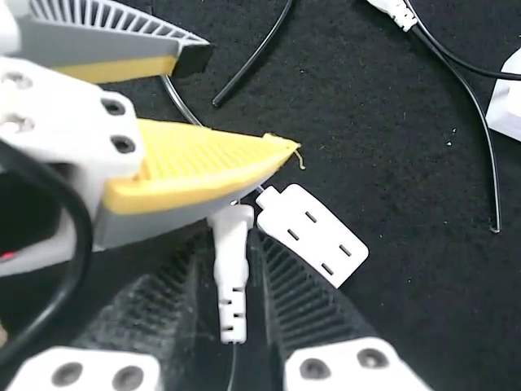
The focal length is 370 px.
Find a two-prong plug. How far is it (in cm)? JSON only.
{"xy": [229, 278], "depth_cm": 11.4}
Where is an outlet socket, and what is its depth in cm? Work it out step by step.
Location: (313, 232)
Edge pixels: (261, 193), (356, 269)
Apparent span = √((356 − 261)² + (269 − 193)²) = 122 px
Physical span ≈ 5.7 cm
Distance from the camera = focal length × physical span ÷ apparent span = 370 × 5.7 ÷ 122 = 17.3 cm
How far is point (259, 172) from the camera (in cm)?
10.4
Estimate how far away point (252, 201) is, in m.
0.19
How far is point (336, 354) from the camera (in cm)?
7.4
